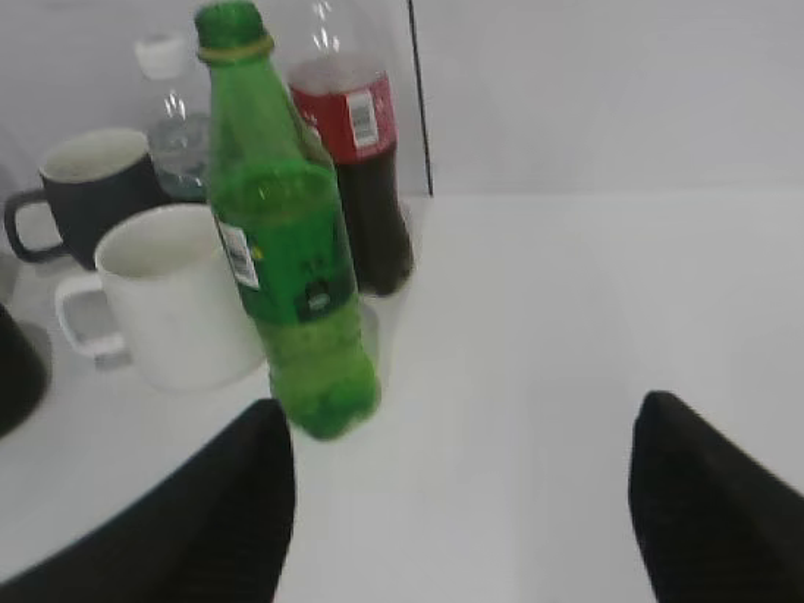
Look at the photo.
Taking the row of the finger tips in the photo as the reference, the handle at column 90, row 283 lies above it.
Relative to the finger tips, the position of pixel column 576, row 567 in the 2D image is lower.
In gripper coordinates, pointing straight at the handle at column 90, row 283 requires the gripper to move down.
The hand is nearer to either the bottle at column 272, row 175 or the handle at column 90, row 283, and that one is the bottle.
